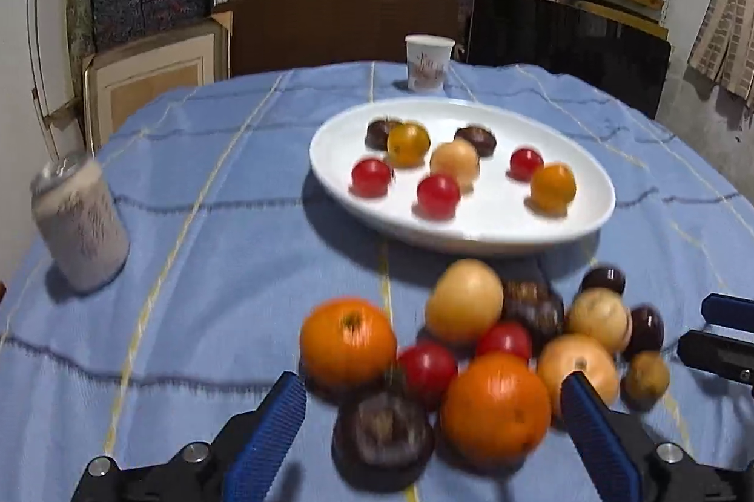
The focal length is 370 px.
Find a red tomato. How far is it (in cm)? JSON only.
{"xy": [509, 339], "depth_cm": 17.7}
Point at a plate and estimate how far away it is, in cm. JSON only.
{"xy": [492, 221], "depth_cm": 27.3}
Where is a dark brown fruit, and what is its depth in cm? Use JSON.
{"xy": [482, 139], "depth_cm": 33.7}
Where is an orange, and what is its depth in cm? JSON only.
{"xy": [496, 412], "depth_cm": 13.4}
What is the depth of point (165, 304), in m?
0.19
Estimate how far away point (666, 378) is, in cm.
17.2
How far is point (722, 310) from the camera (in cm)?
16.9
